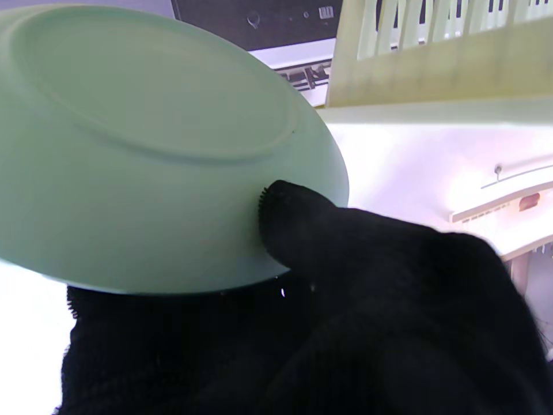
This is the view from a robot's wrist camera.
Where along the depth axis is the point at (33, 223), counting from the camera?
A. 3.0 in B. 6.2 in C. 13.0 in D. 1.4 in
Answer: A. 3.0 in
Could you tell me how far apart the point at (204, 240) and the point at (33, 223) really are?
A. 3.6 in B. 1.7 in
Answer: B. 1.7 in
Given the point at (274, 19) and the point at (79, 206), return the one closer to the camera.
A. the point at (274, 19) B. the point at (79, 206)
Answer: B. the point at (79, 206)
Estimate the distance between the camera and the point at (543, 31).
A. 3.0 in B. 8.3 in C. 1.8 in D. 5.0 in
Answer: D. 5.0 in
